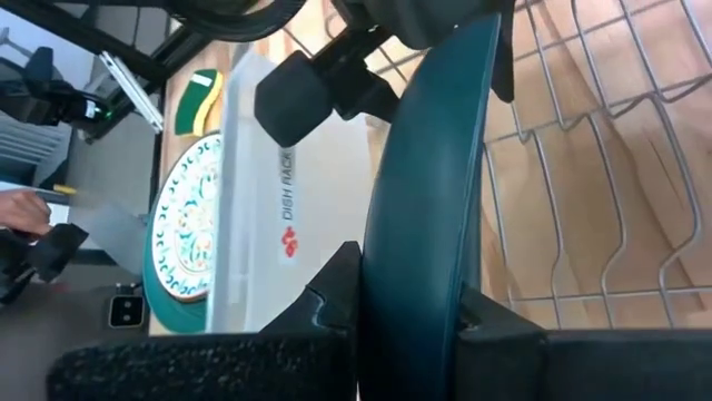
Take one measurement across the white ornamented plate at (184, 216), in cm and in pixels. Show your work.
Actual size ≈ 19.7 cm
Edges: (178, 299), (189, 148)
Size in pixels = √((189 - 178)² + (299 - 148)²) = 151 px
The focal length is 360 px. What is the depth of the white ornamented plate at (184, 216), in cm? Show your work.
Depth = focal length · actual size / size in pixels = 360 · 19.7 / 151 = 47.0 cm
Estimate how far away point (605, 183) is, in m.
0.235
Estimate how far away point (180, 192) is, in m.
0.485
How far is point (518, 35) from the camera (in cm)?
29.5
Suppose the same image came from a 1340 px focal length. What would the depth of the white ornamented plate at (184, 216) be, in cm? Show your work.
Depth = focal length · actual size / size in pixels = 1340 · 19.7 / 151 = 174.8 cm
